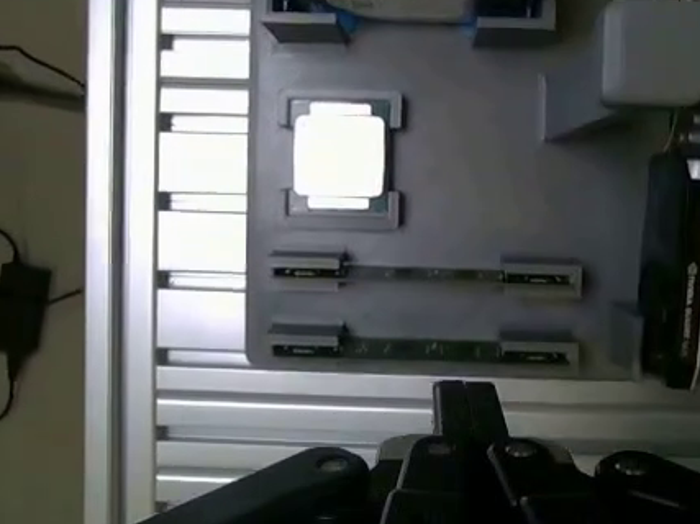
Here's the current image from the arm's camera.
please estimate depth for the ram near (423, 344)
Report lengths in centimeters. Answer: Roughly 31.9 centimeters.
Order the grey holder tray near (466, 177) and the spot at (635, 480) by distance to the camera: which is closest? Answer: Going with the spot at (635, 480).
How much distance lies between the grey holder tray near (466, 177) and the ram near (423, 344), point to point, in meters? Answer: Approximately 0.085 meters.
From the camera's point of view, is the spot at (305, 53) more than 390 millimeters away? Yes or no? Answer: no
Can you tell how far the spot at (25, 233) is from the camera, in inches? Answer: It's roughly 49.3 inches from the lens.
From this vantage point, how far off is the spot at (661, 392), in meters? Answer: It's 0.316 meters away.
